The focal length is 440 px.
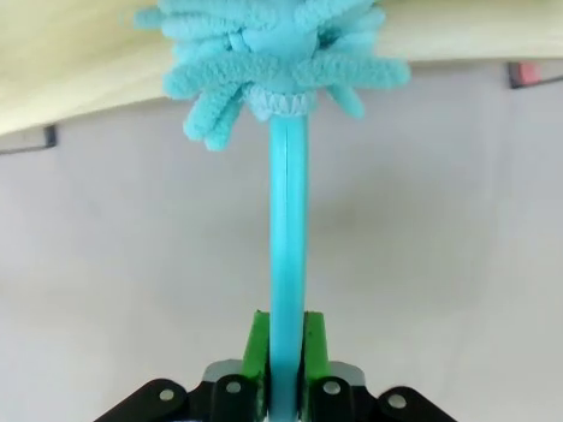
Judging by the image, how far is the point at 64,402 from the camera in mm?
436

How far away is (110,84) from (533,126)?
0.300 meters

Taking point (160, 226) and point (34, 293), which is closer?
point (160, 226)

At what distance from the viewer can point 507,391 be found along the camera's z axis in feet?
1.133

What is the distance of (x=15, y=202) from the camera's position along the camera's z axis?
383 mm

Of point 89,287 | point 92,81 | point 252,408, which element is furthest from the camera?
point 89,287

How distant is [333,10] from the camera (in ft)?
0.347

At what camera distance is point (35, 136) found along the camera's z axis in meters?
0.362

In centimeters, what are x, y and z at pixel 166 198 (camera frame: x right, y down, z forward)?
(-9.6, -1.0, 35.5)

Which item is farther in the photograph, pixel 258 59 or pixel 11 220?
pixel 11 220

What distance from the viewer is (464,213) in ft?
1.049

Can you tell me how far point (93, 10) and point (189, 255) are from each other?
23.5 cm

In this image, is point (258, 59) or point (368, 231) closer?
point (258, 59)

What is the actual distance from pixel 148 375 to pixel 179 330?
72 millimetres

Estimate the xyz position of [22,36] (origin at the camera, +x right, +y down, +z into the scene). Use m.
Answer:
(-0.127, -0.087, 0.175)

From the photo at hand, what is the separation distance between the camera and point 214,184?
346 mm

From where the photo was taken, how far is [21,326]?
1.380 feet

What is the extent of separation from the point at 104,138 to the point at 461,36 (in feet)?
0.998

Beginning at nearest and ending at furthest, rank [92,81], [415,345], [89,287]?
1. [92,81]
2. [415,345]
3. [89,287]

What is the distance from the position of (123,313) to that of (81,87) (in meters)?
0.271

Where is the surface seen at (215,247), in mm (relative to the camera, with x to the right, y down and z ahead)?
(-55, 30, 358)

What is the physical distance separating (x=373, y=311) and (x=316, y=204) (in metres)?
0.102

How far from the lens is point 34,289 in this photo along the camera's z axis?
0.404 metres
